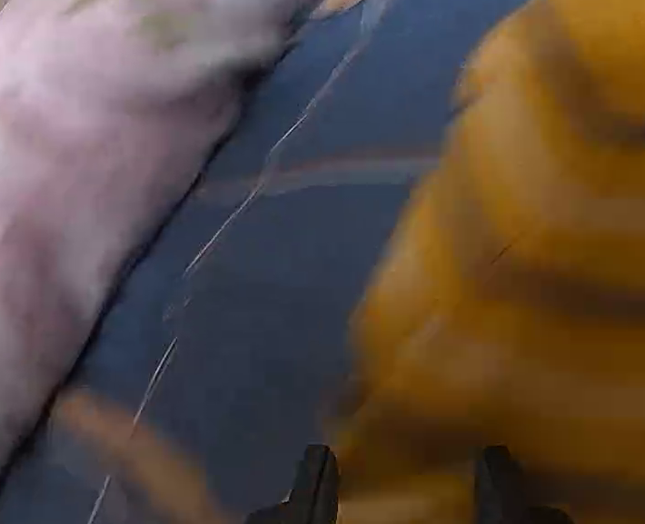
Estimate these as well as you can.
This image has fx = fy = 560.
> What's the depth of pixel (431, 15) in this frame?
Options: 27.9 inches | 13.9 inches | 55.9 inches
13.9 inches
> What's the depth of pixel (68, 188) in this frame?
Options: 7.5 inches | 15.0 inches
15.0 inches
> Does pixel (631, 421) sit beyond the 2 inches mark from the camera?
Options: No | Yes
Yes
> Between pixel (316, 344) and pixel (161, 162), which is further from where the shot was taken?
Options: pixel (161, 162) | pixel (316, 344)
pixel (161, 162)
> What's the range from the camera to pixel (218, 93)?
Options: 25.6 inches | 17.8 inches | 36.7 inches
17.8 inches
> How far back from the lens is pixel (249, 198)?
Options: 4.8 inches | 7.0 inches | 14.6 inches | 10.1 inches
14.6 inches
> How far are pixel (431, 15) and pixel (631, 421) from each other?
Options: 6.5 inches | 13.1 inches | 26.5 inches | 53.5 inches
13.1 inches
